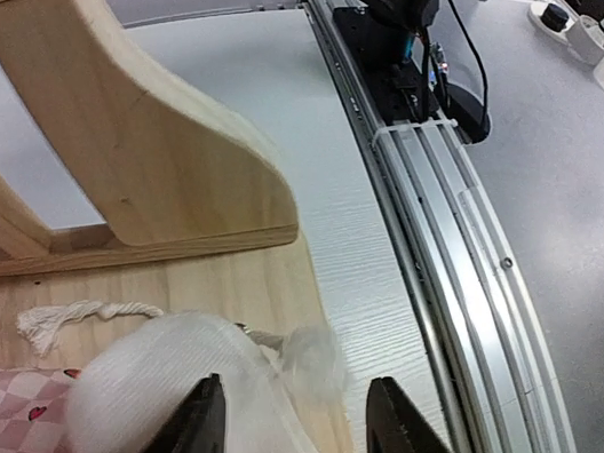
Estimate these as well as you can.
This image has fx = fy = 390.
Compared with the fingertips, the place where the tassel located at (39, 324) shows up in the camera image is higher.
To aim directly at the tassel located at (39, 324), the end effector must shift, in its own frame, down.
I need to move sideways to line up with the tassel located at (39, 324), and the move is 15.7 centimetres left.
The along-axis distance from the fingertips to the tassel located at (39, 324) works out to 7.8 centimetres.
